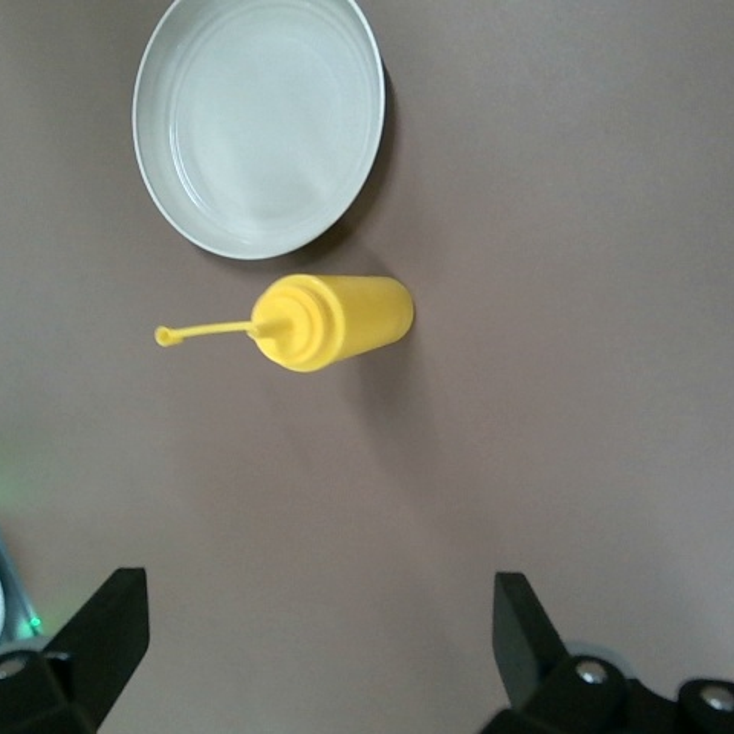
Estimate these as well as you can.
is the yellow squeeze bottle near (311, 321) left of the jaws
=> yes
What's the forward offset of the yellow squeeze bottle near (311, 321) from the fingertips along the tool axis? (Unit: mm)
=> Looks like 118mm.
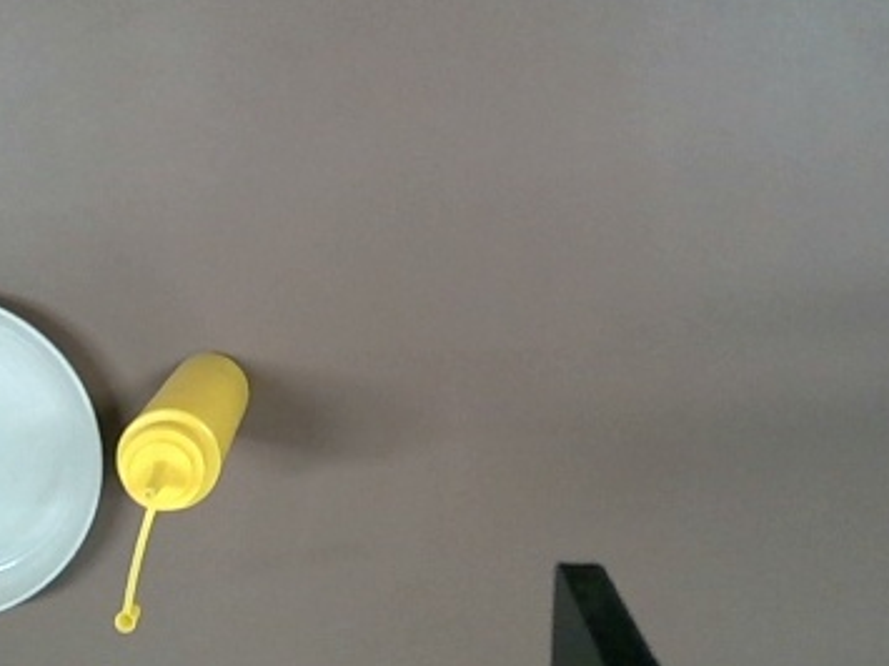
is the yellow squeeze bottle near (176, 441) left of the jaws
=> yes
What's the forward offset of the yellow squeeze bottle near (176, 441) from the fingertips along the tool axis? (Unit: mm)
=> Looks like 264mm.
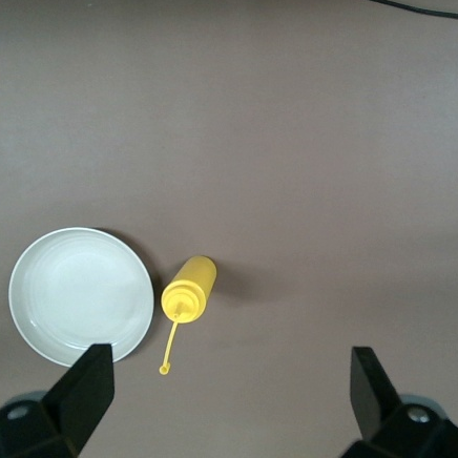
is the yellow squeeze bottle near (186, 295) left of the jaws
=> yes
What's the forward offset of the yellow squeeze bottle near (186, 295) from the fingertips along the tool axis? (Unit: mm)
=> Looks like 256mm.
